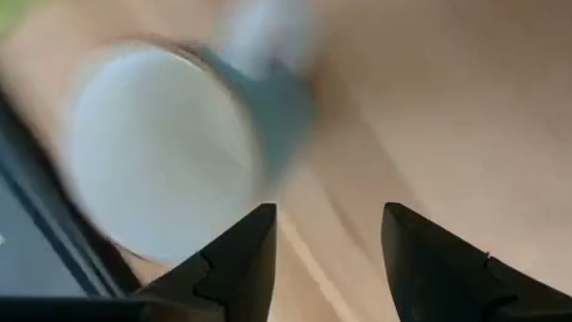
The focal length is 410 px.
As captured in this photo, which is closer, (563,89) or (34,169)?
(563,89)

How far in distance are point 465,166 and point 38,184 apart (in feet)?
1.074

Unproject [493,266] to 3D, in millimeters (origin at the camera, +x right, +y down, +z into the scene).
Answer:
(36, 18, 69)

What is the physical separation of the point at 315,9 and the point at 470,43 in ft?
0.296

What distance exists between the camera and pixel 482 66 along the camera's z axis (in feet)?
0.711

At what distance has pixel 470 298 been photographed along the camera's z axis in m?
0.062

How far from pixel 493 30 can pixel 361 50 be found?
0.234 feet

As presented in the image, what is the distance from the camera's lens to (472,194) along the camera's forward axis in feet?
0.776

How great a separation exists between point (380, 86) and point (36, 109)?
28.1 cm

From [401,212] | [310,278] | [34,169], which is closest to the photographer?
[401,212]

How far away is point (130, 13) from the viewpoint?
282 millimetres

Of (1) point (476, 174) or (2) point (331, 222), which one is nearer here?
(1) point (476, 174)

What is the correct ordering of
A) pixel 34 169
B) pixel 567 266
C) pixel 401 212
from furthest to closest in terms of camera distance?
pixel 34 169 → pixel 567 266 → pixel 401 212

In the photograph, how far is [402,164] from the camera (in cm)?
24.6

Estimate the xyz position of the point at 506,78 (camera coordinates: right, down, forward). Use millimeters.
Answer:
(120, -45, 215)

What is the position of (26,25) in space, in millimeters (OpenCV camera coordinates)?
(-204, -107, 317)

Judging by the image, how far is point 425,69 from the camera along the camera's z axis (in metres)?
0.227

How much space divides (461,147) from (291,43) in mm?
120

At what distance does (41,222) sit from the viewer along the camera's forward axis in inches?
13.94

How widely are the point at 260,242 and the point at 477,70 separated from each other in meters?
0.190

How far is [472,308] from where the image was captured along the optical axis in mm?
62

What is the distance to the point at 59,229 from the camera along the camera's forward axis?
342 millimetres

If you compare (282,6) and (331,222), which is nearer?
(282,6)
